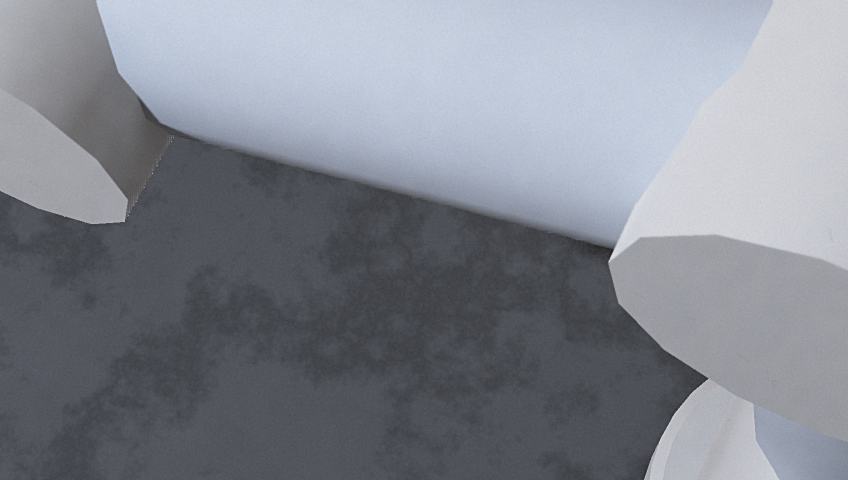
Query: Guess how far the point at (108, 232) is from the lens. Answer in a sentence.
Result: The camera depth at the point at (108, 232) is 64 centimeters.
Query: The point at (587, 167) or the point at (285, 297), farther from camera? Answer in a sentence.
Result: Of the point at (587, 167) and the point at (285, 297), the one farther from the camera is the point at (285, 297).
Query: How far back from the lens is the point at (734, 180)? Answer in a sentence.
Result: The camera sees the point at (734, 180) at a depth of 30 centimeters.
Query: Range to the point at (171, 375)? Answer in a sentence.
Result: Seen from the camera, the point at (171, 375) lies at a depth of 62 centimeters.
